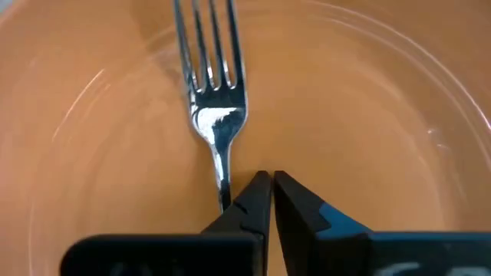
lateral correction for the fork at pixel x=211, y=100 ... left
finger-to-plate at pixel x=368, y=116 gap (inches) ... 2
